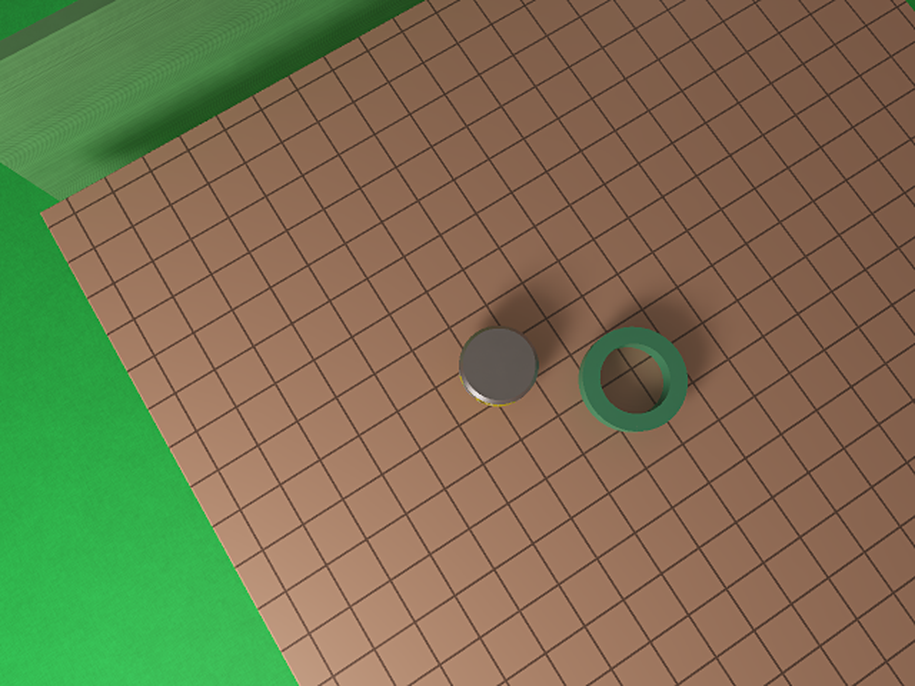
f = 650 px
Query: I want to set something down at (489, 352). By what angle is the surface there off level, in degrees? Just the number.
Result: 0
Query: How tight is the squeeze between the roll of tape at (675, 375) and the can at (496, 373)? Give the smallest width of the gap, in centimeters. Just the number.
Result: 4.8
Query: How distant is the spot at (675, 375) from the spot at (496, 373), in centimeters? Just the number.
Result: 19.3
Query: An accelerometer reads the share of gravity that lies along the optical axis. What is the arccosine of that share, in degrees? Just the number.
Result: 10
